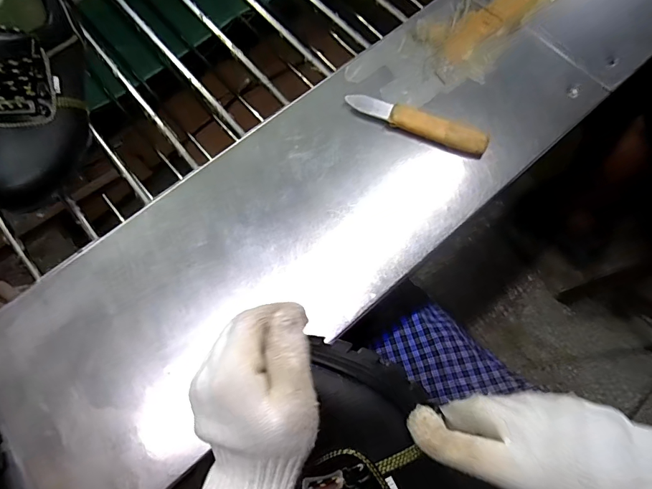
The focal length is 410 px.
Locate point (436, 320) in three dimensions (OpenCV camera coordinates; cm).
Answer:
(14.6, 10.3, 55.0)

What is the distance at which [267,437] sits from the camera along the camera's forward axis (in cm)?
25.3

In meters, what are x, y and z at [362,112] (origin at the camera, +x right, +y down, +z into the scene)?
(0.040, -0.150, 0.476)

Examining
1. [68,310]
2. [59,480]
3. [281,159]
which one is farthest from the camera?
[281,159]

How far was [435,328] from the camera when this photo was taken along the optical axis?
536mm

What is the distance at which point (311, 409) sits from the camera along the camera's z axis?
0.859 feet

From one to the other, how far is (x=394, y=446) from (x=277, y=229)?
9.18 inches

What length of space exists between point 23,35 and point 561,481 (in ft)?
1.982

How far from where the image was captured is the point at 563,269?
1.194 meters

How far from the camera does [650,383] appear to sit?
1088mm

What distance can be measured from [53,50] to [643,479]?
659 mm

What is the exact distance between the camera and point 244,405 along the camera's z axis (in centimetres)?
25.2

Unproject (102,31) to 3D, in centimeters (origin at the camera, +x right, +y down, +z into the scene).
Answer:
(-53.3, -50.7, 97.0)

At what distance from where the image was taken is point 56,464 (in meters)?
0.339

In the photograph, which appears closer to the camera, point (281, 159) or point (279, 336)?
point (279, 336)

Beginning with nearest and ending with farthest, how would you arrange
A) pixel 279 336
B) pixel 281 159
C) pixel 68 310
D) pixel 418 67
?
pixel 279 336
pixel 68 310
pixel 281 159
pixel 418 67

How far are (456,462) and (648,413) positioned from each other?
109.2 cm

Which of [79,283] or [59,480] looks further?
[79,283]

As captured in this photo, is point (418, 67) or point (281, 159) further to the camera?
point (418, 67)

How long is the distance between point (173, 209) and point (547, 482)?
392 millimetres

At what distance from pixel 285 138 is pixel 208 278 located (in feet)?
0.588

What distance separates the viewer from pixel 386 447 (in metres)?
0.292

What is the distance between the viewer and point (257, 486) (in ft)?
0.862
